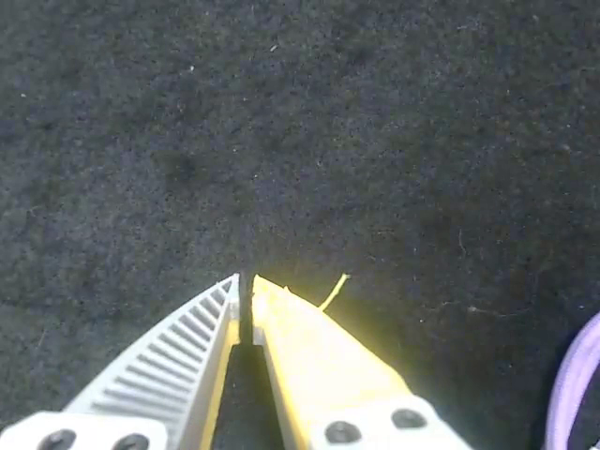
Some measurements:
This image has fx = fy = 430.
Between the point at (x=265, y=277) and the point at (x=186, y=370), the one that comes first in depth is the point at (x=186, y=370).
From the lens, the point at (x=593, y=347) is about 13.2 cm away.
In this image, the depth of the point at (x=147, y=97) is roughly 14.9 cm.
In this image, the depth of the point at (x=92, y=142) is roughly 14.7 cm.
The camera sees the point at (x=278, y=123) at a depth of 15.0 cm.
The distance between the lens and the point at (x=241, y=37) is 15.4 cm.
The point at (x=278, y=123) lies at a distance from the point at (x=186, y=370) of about 9.1 cm.
